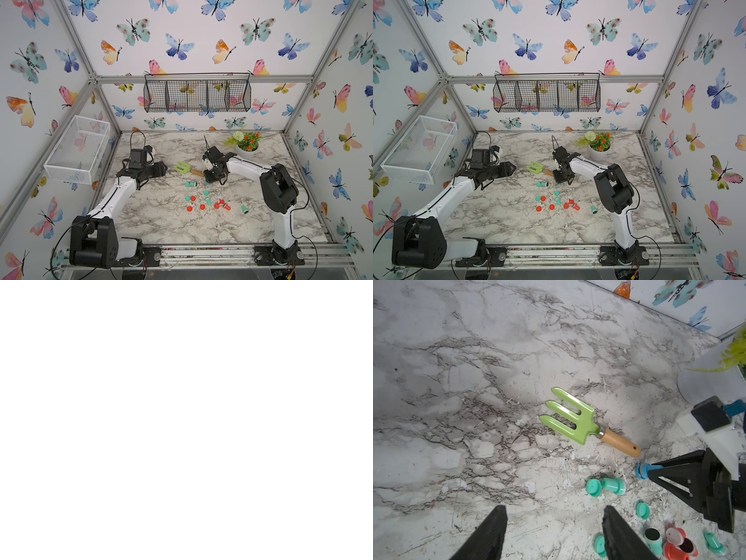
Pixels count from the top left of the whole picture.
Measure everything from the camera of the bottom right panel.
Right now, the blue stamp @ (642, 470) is 0.239 m from the gripper tips.
